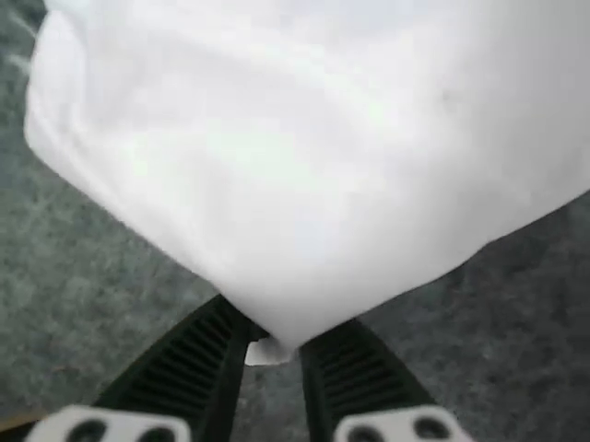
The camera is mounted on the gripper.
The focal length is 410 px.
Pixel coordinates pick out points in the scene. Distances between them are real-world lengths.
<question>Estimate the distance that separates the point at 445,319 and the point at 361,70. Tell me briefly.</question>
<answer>Approximately 0.083 metres.</answer>
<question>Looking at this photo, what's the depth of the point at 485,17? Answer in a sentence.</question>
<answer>I'd estimate 0.101 metres.</answer>
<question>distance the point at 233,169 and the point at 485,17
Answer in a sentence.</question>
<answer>My estimate is 0.072 metres.</answer>
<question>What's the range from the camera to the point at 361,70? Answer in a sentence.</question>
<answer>I'd estimate 0.100 metres.</answer>
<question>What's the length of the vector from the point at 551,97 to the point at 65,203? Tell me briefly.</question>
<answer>Roughly 0.133 metres.</answer>
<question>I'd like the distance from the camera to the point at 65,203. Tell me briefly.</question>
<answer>Close to 0.115 metres.</answer>
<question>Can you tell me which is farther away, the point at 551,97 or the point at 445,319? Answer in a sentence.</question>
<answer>The point at 445,319 is farther.</answer>
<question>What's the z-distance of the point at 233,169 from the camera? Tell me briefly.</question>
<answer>Estimated at 0.106 metres.</answer>
